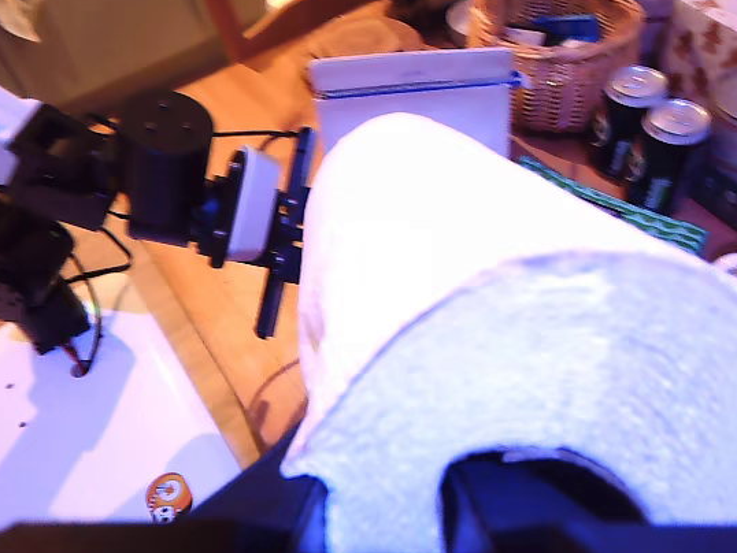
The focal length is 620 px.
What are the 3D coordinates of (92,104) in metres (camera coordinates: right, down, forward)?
(-0.862, -0.537, 1.948)

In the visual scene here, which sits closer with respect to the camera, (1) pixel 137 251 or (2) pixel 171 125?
(2) pixel 171 125

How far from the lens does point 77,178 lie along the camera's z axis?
435 mm

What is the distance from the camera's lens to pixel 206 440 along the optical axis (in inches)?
22.32

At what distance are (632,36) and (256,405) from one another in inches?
22.09

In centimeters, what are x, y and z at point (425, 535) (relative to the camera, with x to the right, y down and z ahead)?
(0.9, 4.1, 9.8)

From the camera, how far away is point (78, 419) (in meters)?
0.598

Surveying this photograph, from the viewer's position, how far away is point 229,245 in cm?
39.8

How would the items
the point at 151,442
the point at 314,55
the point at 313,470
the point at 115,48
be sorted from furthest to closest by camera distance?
the point at 115,48 → the point at 314,55 → the point at 151,442 → the point at 313,470

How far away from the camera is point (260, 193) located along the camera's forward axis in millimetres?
403

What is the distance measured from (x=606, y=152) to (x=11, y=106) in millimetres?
574

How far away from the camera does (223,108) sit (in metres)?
0.901

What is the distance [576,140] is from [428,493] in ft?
2.417

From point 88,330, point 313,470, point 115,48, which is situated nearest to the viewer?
point 313,470

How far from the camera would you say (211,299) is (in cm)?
67.5

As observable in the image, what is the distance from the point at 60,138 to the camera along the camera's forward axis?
441 mm

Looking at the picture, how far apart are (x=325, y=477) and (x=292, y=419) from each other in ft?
1.631

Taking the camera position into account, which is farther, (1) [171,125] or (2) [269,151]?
(2) [269,151]

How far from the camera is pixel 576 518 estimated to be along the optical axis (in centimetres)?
7.8

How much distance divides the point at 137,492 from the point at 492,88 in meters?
0.536

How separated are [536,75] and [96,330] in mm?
553

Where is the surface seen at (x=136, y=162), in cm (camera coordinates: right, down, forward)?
(-15.0, -7.4, 40.2)
